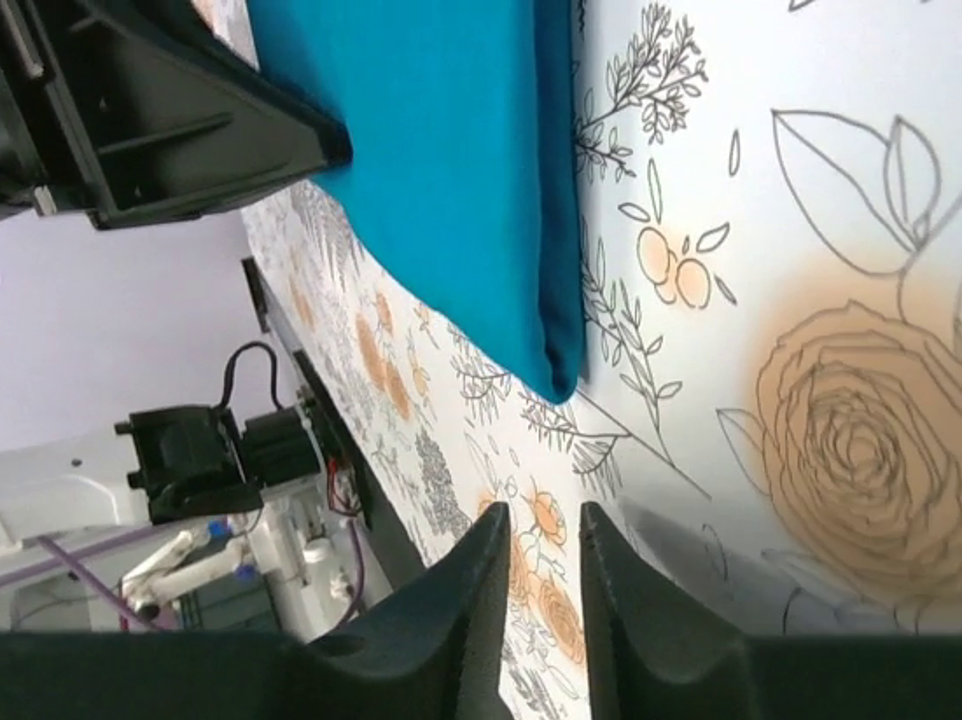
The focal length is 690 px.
* **fingertips to the teal cloth @ (450,91):** 3.5 in
